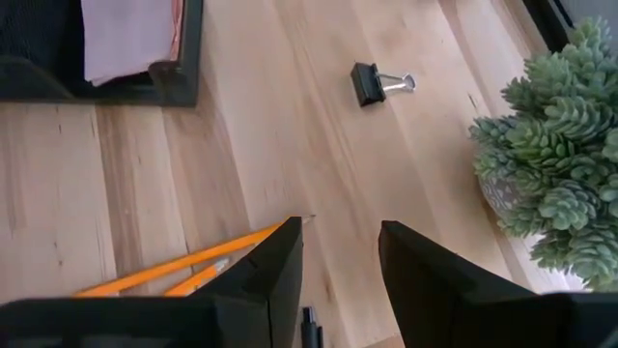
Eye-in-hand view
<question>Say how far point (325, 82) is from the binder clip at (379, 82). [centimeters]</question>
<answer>~4.4 cm</answer>
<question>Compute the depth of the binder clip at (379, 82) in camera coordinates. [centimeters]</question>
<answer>~25.4 cm</answer>
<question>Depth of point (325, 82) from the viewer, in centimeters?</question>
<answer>~25.8 cm</answer>
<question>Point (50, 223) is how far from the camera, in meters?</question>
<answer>~0.198 m</answer>
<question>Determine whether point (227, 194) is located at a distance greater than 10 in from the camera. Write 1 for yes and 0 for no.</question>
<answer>0</answer>
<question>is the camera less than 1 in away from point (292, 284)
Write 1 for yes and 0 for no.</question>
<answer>0</answer>
